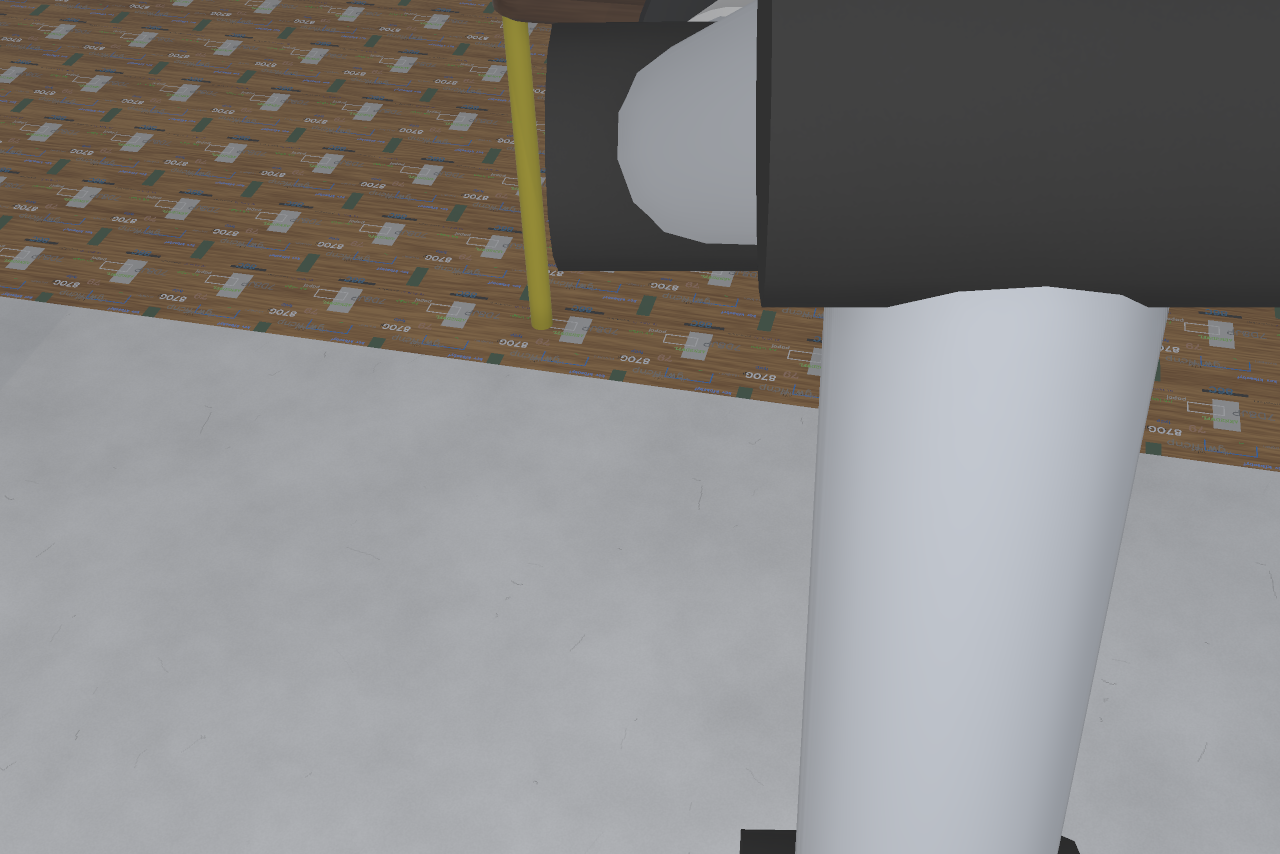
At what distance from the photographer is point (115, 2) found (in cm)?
272.3

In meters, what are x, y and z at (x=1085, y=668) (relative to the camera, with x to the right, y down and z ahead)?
(0.080, 0.043, 0.270)

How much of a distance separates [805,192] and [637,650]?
0.40m

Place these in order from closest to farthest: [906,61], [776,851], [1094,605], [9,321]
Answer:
[906,61]
[1094,605]
[776,851]
[9,321]

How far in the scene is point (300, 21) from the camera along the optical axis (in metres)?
2.64

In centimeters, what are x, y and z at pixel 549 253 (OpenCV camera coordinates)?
(-12.5, -24.0, 208.0)

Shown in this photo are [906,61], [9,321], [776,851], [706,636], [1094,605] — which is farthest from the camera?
[9,321]

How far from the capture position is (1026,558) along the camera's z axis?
0.24 m

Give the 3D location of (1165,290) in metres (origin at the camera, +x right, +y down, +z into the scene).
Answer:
(0.075, -0.020, 0.216)

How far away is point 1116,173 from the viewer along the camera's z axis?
0.20 meters

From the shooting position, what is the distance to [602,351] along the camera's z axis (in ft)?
6.27

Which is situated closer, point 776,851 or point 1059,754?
point 1059,754

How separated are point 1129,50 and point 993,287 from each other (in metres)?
0.04

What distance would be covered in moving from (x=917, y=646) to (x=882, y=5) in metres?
0.12

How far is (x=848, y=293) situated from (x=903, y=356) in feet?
0.06

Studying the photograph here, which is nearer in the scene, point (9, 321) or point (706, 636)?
point (706, 636)

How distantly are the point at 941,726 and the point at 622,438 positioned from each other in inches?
16.17

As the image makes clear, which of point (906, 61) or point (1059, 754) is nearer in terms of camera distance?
point (906, 61)

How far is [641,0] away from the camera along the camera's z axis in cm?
162.9

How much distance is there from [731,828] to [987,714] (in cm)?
26.9

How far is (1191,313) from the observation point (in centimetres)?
193.6

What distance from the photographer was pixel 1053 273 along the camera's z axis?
0.21 m

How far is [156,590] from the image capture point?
609mm
